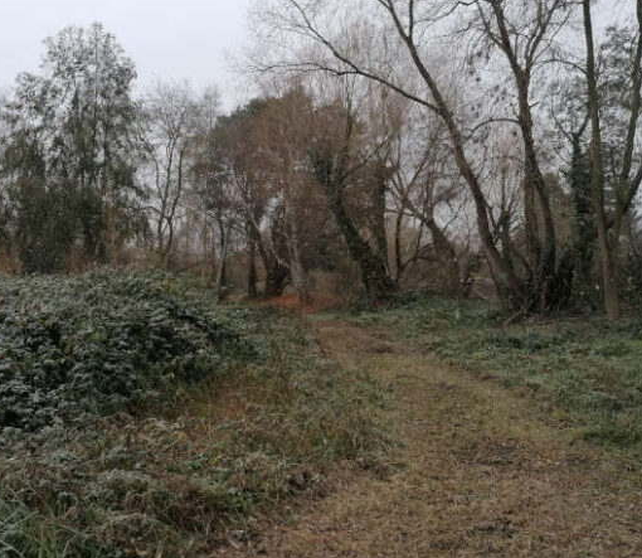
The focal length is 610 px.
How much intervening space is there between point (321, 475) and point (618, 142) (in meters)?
13.9

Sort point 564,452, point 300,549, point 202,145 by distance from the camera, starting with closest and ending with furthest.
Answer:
point 300,549
point 564,452
point 202,145

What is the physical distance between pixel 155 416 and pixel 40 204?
62.8ft

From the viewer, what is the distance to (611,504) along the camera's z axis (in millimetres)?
4157

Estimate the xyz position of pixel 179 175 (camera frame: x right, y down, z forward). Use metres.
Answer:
(-6.69, -4.91, 29.27)

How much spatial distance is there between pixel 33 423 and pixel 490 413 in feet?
14.7

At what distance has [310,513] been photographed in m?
4.18

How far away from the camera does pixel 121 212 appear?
24.4m

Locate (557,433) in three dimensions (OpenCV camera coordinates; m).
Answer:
(2.27, 1.49, 5.81)

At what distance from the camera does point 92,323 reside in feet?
22.8

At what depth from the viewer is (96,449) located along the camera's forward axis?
179 inches

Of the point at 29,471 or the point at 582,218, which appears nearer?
the point at 29,471

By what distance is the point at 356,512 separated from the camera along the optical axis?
417cm

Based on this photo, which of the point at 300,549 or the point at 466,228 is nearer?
the point at 300,549

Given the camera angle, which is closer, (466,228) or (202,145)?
(466,228)

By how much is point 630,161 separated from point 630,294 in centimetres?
439

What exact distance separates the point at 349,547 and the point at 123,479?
1444 mm

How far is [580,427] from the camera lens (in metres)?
5.83

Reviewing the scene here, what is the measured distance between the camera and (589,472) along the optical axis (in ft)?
15.7

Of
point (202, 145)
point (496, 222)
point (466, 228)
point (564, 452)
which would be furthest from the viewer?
point (202, 145)

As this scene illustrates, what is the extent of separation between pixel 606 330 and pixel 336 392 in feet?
21.2

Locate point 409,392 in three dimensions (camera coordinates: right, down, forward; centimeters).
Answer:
(113, 143, 773)

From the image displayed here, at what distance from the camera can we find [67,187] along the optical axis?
23.7 meters
